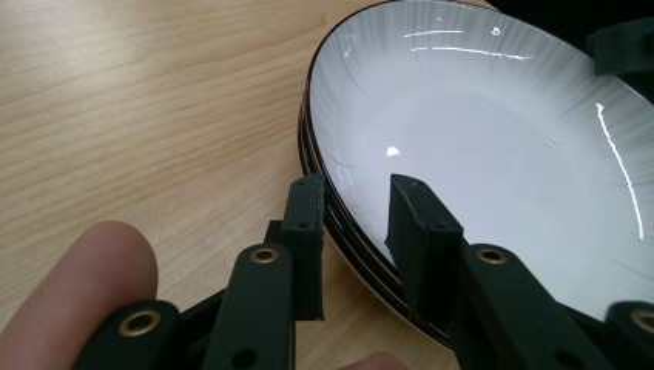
the point at (370, 195)/the point at (202, 144) farther from lens	the point at (202, 144)
the point at (124, 85)/the point at (131, 307) farther from lens	the point at (124, 85)
the point at (449, 252)/the point at (611, 100) farther from lens	the point at (611, 100)
the point at (639, 207) camera depth	165mm
straight-line distance the point at (131, 307) to the point at (611, 100)	229mm
the point at (370, 195) to the point at (124, 85) dist	135mm
